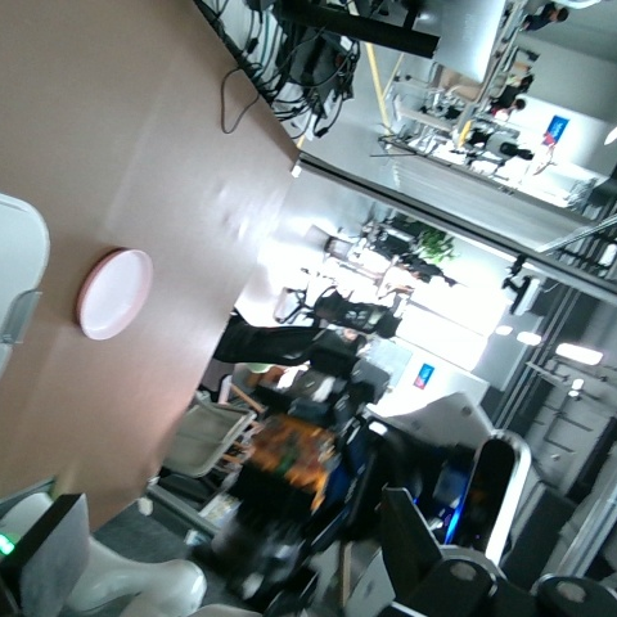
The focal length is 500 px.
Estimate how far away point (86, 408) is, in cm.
106.1
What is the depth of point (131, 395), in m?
1.232
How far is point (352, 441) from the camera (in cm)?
36.6
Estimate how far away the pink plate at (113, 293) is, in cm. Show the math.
Physical size ≈ 18.4 cm
Edge pixels: (91, 338), (135, 249)
Size in pixels = sqrt((135 - 91)^2 + (338 - 249)^2) = 99 px
Depth = focal length * physical size / size in pixels = 500 * 18.4 / 99 = 92.9 cm
